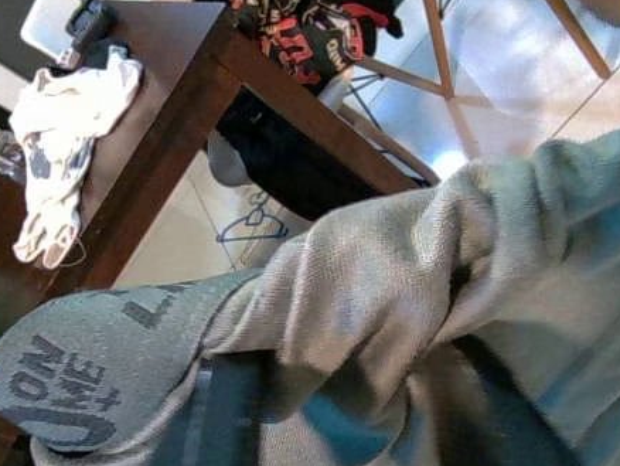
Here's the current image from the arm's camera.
Camera-wise, the point at (x=489, y=354) or the point at (x=244, y=139), which is closer?
the point at (x=489, y=354)

What is the distance between the camera and the point at (x=232, y=439)? No need to be exact.
71 millimetres

So how far is the point at (x=232, y=439) from the point at (x=561, y=10)? No need to be exact.
1061 millimetres

Give the range difference of the point at (x=14, y=152) relative to the point at (x=408, y=293). No need to be exact.
962 millimetres

